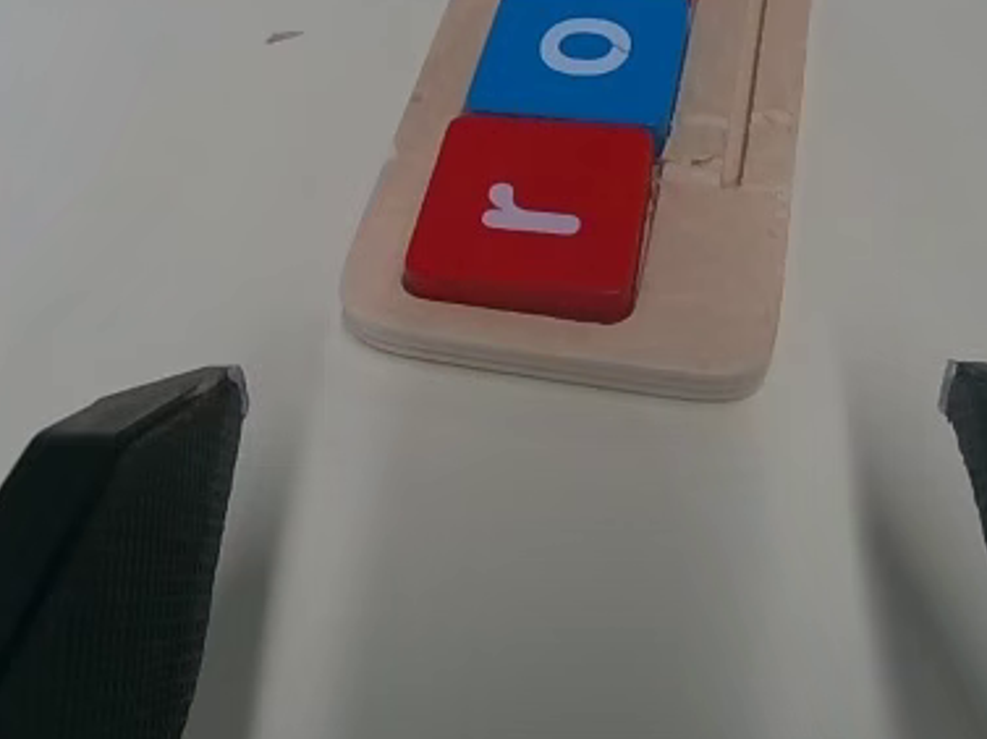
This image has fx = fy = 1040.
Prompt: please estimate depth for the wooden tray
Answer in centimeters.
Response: It's roughly 13.2 cm from the lens.

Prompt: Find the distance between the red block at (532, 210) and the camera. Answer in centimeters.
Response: It's about 14.0 cm away.

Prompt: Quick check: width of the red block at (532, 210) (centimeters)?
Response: About 3.0 cm.

